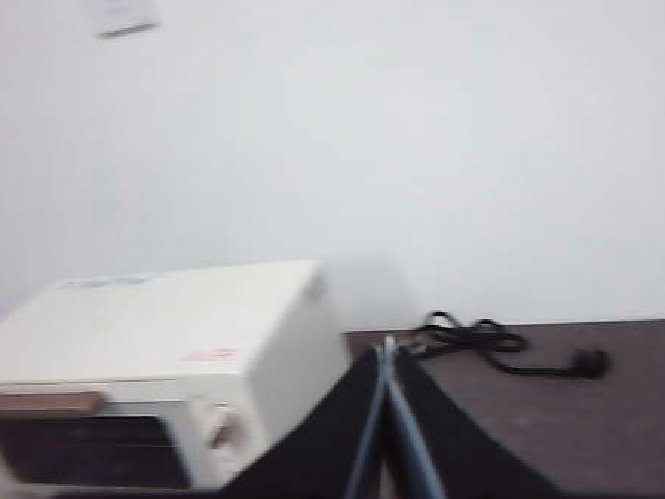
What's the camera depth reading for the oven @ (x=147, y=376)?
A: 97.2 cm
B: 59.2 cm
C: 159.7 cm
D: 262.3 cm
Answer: B: 59.2 cm
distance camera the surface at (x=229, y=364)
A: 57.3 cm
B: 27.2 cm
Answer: A: 57.3 cm
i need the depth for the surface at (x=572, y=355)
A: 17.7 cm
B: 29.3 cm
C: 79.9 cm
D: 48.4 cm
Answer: C: 79.9 cm
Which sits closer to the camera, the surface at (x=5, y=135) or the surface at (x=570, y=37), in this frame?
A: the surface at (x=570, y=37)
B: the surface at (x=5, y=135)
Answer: A: the surface at (x=570, y=37)
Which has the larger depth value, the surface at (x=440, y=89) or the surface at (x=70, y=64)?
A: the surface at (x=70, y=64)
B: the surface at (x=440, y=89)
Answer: A: the surface at (x=70, y=64)
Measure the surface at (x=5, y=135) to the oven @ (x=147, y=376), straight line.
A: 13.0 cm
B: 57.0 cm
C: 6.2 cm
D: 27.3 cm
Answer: B: 57.0 cm
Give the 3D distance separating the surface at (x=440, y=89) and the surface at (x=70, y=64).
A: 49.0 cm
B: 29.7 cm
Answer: A: 49.0 cm
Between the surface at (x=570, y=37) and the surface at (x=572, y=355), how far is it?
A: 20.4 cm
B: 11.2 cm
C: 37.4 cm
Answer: C: 37.4 cm
